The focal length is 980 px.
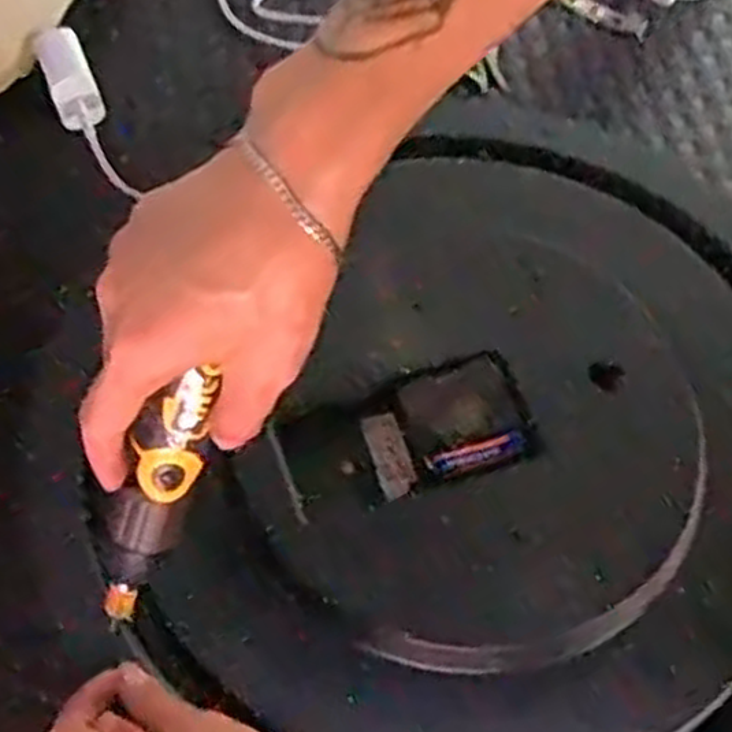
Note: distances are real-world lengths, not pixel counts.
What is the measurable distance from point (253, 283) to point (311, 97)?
6.2 centimetres

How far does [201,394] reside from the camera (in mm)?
380

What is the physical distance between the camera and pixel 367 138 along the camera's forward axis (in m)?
0.328

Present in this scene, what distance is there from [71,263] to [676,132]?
15.73 inches

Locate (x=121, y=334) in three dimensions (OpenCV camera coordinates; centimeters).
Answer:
(-8.6, -1.0, 34.0)

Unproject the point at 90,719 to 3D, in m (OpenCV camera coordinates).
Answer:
(-0.122, 0.157, 0.415)

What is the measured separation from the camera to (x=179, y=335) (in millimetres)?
336

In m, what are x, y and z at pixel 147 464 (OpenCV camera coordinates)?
(-0.089, 0.040, 0.390)

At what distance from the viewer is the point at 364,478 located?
504mm

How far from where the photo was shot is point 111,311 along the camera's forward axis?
0.346 metres

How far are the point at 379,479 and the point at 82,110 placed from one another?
314 millimetres

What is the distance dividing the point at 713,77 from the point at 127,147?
39.3 cm

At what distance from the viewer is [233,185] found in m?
0.333

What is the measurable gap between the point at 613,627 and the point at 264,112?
291 mm

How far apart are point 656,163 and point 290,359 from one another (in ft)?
1.300

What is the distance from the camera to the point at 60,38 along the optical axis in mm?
630

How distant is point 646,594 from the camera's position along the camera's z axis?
1.550ft

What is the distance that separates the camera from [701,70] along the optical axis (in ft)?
2.281
